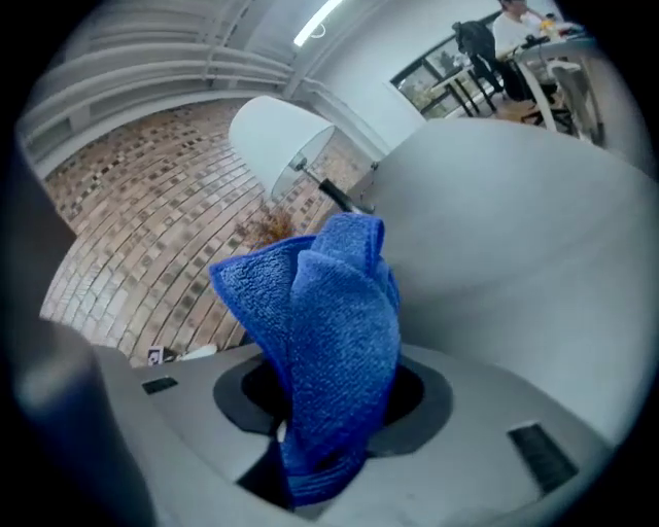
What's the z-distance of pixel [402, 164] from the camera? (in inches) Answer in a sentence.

The distance from the camera to pixel [402, 164] is 15 in.

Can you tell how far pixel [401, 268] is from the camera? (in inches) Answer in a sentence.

Measured from the camera, pixel [401, 268] is 7 in away.

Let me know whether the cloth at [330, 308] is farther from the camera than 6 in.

No

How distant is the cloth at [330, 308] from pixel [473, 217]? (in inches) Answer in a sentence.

Measured point to point, pixel [473, 217] and the cloth at [330, 308] are 7 in apart.

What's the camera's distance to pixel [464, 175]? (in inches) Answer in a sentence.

From the lens, pixel [464, 175] is about 6 in away.

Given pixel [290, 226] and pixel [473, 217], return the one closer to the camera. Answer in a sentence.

In this photo, of pixel [290, 226] and pixel [473, 217], the one closer to the camera is pixel [473, 217].

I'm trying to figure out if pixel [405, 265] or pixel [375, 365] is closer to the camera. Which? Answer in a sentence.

Out of pixel [405, 265] and pixel [375, 365], closest to the camera is pixel [375, 365].

